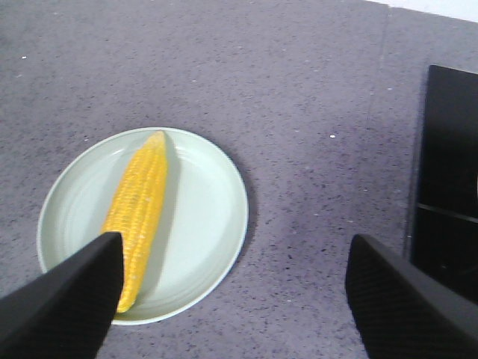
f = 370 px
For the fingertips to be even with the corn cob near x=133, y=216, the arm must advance 0.187 m.
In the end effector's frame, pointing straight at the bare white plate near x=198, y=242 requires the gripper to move down.
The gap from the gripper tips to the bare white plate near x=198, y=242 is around 0.245 m.
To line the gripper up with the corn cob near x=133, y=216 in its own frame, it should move 0.090 m to the left and 0.086 m down.
